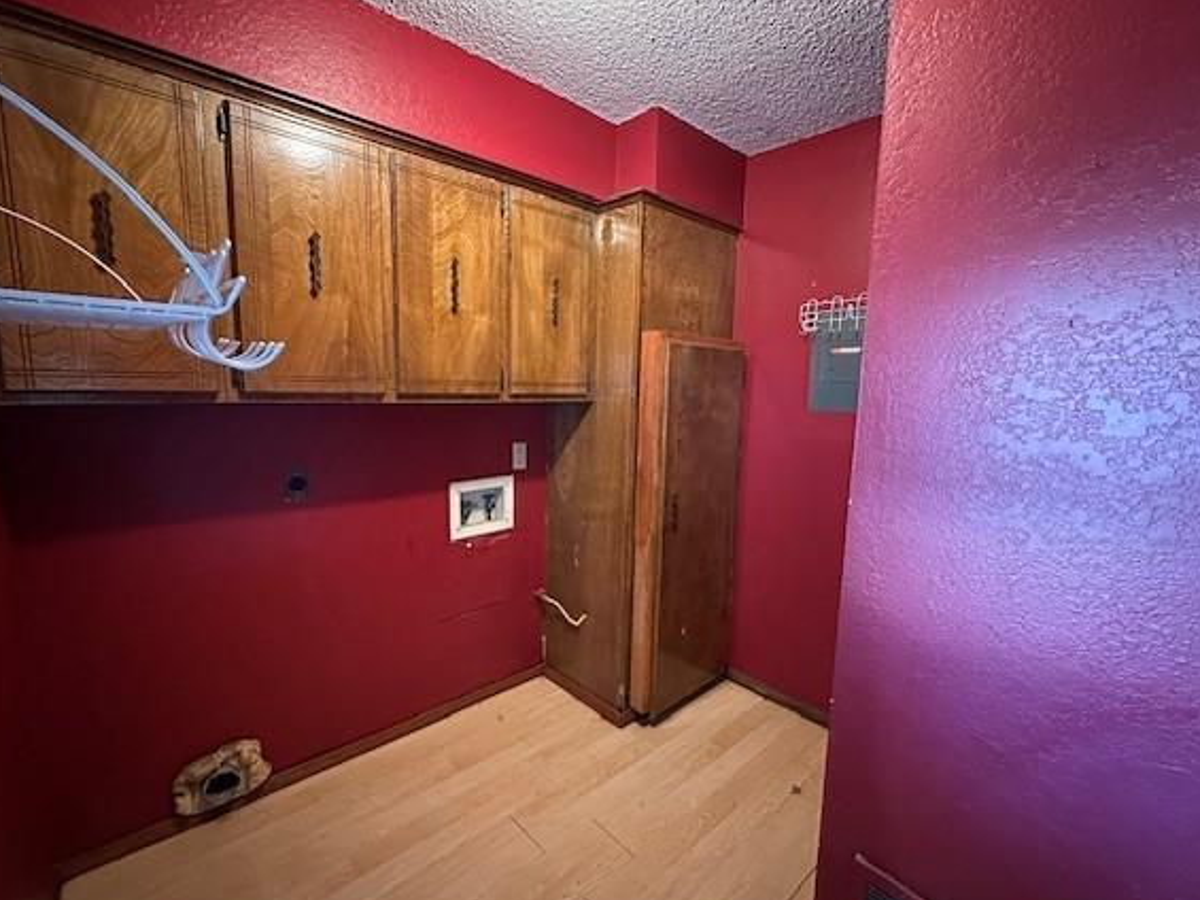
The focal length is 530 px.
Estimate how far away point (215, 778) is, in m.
1.771
